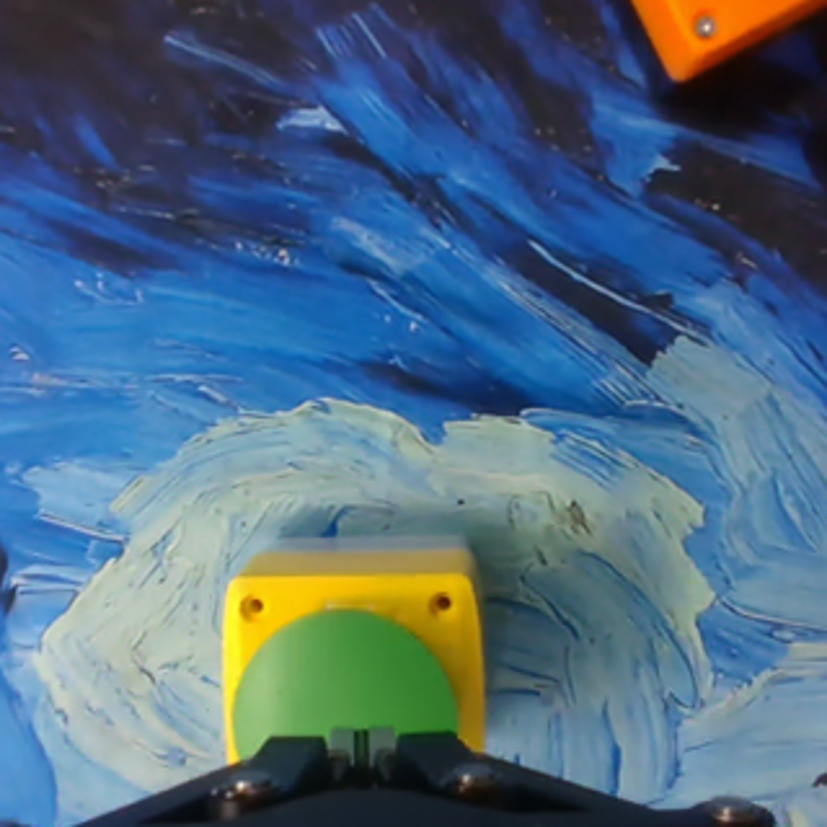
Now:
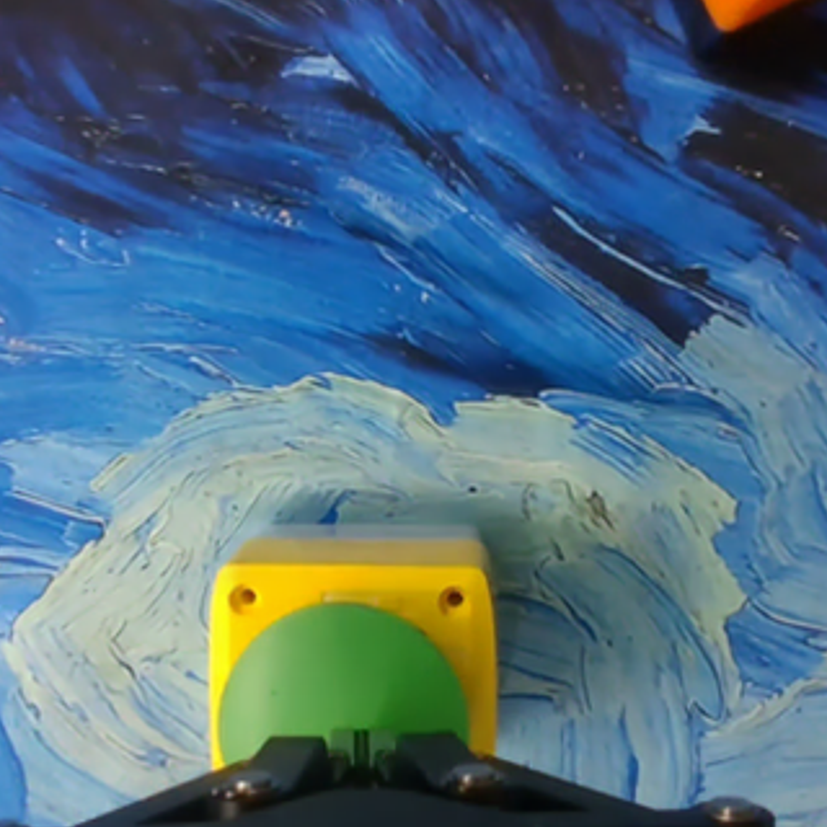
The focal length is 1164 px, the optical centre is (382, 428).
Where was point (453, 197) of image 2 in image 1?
[437, 234]
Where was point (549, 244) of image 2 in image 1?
[525, 274]
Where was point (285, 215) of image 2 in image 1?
[283, 254]
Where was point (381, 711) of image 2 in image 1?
[379, 711]
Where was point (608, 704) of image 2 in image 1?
[591, 696]
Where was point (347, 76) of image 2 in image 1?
[337, 125]
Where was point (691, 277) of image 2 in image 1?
[656, 302]
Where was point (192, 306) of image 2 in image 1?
[200, 339]
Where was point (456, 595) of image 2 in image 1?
[444, 600]
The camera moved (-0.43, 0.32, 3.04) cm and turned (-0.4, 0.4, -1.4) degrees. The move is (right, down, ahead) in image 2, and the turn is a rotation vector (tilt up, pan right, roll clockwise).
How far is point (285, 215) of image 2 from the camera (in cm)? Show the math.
Same point in image 1: (283, 254)
Lens distortion: small
With the camera's turn undone = (283, 254) rotated by (0.4, -0.4, 1.4) degrees = (279, 243)
Shift in y = 243 − 215 = 28 px
Pixels from centre = 243 − 428 = -185 px
Depth = (focal length × move down − pixels from centre × move ahead) / shift = (1164 × 0.32 − (-185) × 3.04) / 28 = (372.48 − (-562.4)) / 28 = 934.88 / 28 = 33.4 cm
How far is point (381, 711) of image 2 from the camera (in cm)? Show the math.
Same point in image 1: (379, 711)
Lens distortion: small
With the camera's turn undone = (379, 711) rotated by (0.4, -0.4, 1.4) degrees = (364, 702)
Shift in x = 364 − 381 = -17 px
Pixels from centre = 364 − 382 = -18 px
Depth = (focal length × move right − pixels from centre × move ahead) / shift = (1164 × (-0.43) − (-18) × 3.04) / (-17) = (-500.52 − (-54.72)) / (-17) = -445.8 / (-17) = 26.2 cm
